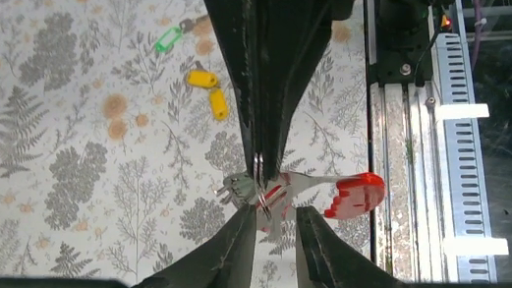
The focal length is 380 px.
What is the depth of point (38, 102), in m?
0.589
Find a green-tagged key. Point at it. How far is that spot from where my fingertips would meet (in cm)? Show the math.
Where the fingertips would meet: at (272, 213), depth ≈ 14.9 cm
Green-tagged key: at (169, 37), depth ≈ 58.9 cm
Ahead = object depth − fingertip depth = 58.9 − 14.9 = 44.0 cm
Right of the fingertips ≈ -17.2 cm
Down from the fingertips ≈ -21.6 cm
Total distance = √(ahead² + right² + down²) = √(44.0² + (-17.2)² + (-21.6)²) = 51.9 cm
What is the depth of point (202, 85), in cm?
54.7
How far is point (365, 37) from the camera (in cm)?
54.4
